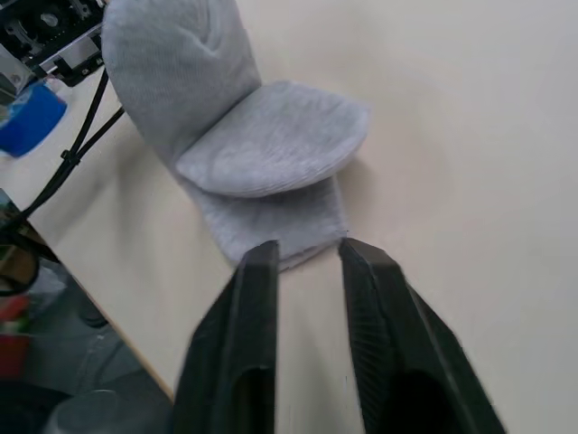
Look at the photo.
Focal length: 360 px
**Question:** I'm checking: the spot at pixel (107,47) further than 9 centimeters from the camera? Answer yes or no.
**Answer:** Yes.

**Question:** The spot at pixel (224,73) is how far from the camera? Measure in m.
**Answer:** The camera is 0.178 meters from the spot at pixel (224,73).

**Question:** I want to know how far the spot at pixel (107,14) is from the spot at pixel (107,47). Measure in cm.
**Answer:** Close to 1.2 centimeters.

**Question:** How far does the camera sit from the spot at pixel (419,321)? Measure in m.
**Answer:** About 0.064 meters.

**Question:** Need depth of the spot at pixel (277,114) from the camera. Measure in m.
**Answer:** Roughly 0.173 meters.

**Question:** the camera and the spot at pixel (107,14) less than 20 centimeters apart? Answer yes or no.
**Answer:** Yes.

